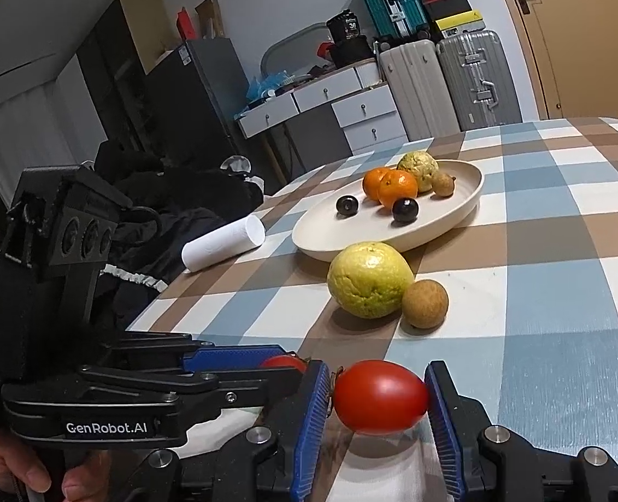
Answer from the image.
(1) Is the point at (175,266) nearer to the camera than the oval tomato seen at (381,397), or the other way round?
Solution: The oval tomato seen at (381,397)
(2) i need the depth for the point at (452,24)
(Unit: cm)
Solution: Approx. 148.4 cm
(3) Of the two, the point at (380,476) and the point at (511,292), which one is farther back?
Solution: The point at (511,292)
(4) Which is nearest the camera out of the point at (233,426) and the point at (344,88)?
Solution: The point at (233,426)
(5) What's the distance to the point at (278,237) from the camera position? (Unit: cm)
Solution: Approx. 46.3 cm
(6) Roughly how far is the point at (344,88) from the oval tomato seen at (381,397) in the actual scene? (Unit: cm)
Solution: Approx. 202.3 cm
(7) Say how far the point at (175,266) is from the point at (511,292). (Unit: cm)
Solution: Approx. 76.3 cm
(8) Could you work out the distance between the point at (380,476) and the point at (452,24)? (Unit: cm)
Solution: Approx. 210.3 cm
